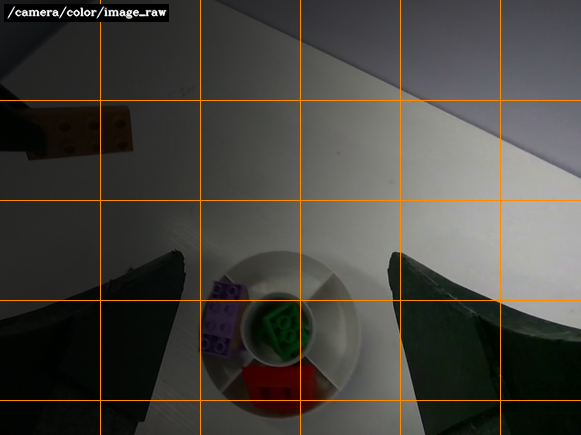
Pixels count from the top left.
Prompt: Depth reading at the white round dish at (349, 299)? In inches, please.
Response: I'd say 13.4 in.

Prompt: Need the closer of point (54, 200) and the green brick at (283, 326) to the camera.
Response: Going with the green brick at (283, 326).

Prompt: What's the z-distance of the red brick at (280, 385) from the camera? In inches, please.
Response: 11.3 in or so.

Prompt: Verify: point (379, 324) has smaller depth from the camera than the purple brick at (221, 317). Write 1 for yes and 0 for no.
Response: 0

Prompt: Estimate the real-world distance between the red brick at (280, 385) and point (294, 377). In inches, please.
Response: The distance is about 0.5 in.

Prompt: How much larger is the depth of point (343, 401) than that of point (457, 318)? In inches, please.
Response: It's 11.9 in deeper.

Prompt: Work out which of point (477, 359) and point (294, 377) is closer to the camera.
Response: The nearer one is point (477, 359).

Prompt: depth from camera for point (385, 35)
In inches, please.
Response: I'd say 18.6 in.

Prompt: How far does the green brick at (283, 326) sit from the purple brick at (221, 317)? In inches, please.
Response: I'd say 2.4 in.

